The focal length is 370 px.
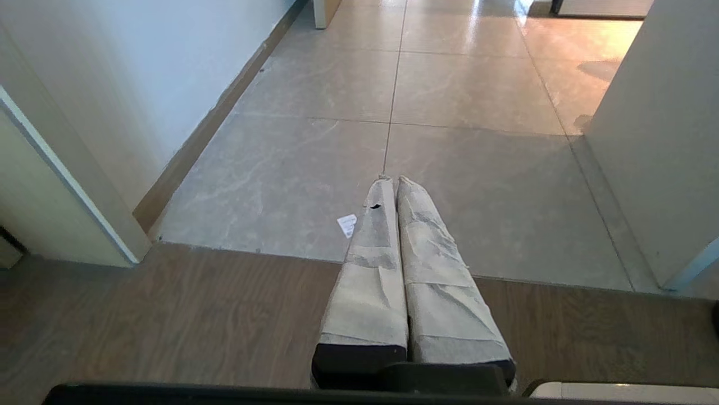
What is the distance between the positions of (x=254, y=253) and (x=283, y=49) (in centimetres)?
122.7

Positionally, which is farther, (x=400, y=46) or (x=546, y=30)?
(x=546, y=30)

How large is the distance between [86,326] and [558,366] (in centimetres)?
100.4

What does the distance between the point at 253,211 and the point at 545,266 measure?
77.7 centimetres

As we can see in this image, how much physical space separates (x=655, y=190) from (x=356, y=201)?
755 millimetres

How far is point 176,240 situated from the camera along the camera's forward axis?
3.128 ft

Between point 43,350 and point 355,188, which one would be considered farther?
point 355,188

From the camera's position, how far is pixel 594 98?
56.50 inches

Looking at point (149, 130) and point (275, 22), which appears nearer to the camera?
point (149, 130)

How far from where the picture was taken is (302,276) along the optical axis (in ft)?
2.88

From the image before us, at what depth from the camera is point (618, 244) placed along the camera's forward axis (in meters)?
0.94

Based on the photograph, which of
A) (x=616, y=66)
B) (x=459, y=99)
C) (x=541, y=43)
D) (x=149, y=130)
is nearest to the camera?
(x=149, y=130)

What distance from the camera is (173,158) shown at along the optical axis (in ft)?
3.54

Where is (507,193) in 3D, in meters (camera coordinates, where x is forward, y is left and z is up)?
(1.071, -0.442, 0.045)

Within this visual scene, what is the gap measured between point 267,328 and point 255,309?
0.06 metres

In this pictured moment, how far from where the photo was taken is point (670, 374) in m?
0.72

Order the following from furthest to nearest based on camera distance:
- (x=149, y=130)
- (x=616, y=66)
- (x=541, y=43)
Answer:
(x=541, y=43), (x=616, y=66), (x=149, y=130)

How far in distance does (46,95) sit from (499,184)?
3.553 feet

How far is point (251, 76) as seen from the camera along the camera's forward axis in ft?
5.03

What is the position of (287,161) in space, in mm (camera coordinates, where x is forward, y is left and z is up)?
(1178, 225, 152)

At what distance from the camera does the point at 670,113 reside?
0.86 metres

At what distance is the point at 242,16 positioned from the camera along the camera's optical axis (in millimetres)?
1441

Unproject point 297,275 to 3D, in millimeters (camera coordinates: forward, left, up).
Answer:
(881, 145, -161)
